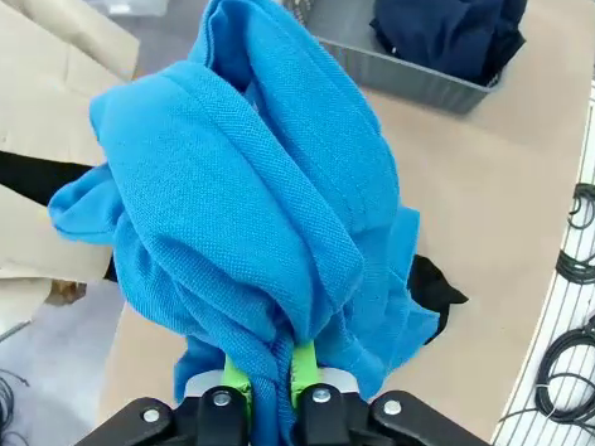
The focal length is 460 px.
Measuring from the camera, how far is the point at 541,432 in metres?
0.709

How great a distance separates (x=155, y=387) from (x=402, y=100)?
57.2 centimetres

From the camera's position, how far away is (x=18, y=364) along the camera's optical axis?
1630mm

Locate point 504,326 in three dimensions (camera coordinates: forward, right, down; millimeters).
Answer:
(605, 299, 151)

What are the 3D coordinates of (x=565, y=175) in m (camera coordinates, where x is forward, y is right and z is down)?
(0.611, 0.406, -0.071)

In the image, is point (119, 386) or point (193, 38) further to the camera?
point (193, 38)

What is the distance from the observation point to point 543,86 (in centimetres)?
62.4

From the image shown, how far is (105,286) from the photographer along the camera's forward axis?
160.7 centimetres

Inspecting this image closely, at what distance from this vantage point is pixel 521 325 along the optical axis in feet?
1.975

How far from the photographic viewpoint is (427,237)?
62.8cm

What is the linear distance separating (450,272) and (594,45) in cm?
46.6

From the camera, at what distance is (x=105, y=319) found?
62.93 inches

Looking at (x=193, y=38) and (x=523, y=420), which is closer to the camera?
(x=523, y=420)

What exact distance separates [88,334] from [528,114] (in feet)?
5.328

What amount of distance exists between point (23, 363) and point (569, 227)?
1.963 m

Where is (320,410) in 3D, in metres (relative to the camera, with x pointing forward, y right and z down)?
(0.105, 0.006, 0.045)

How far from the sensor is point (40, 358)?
1.620m

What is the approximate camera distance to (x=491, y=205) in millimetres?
621

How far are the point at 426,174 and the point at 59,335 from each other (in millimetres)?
1580

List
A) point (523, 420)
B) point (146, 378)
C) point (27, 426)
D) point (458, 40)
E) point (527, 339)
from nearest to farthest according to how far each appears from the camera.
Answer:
point (458, 40) < point (527, 339) < point (146, 378) < point (523, 420) < point (27, 426)

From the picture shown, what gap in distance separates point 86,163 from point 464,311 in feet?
1.940

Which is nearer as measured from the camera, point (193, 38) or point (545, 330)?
point (545, 330)

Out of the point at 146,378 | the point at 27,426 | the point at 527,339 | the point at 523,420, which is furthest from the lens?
the point at 27,426
